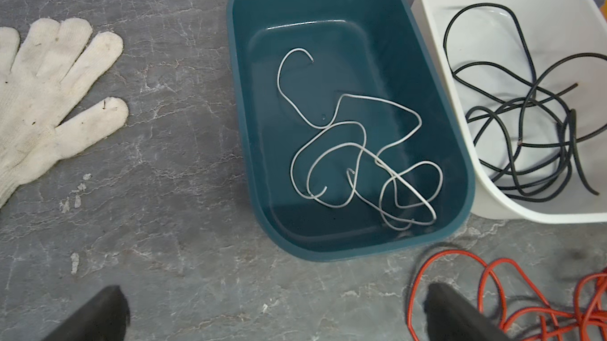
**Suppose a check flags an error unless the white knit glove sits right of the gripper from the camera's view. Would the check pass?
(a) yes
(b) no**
(b) no

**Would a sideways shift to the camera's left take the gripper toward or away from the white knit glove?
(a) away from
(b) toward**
(b) toward

